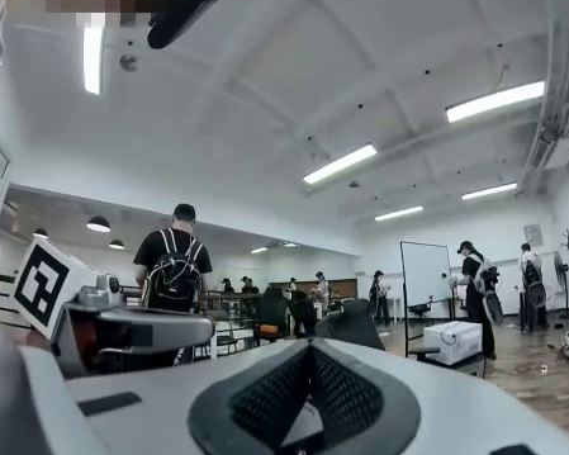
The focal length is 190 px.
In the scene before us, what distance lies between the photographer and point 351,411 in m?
0.055

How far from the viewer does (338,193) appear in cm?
474.8

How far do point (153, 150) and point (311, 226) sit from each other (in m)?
3.708

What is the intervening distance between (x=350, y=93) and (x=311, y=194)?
8.770 feet

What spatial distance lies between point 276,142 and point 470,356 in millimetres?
3978

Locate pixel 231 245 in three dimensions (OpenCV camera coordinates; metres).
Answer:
(-1.510, 0.485, 5.389)

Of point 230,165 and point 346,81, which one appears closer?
point 346,81

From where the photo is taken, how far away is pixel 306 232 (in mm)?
4656

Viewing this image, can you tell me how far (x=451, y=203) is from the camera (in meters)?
3.818

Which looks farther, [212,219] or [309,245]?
[309,245]

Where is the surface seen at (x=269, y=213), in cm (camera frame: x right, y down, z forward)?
(-33.0, -30.3, 416.9)

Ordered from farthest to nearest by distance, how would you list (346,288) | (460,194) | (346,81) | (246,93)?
1. (346,288)
2. (460,194)
3. (246,93)
4. (346,81)

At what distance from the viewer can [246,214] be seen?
384.6 cm

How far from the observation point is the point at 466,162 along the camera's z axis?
283.9 cm

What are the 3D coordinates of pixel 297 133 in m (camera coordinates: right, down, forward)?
(0.190, -1.651, 3.235)

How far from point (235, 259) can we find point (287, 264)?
1506mm

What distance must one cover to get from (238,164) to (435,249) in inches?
158.42

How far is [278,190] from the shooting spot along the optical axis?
442.2 centimetres

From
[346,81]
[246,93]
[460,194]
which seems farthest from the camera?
[460,194]

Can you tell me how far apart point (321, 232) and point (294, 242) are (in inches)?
36.77

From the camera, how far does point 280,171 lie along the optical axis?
4.229 meters

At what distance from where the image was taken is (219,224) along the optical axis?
11.403ft

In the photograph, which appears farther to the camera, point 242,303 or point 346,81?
point 242,303
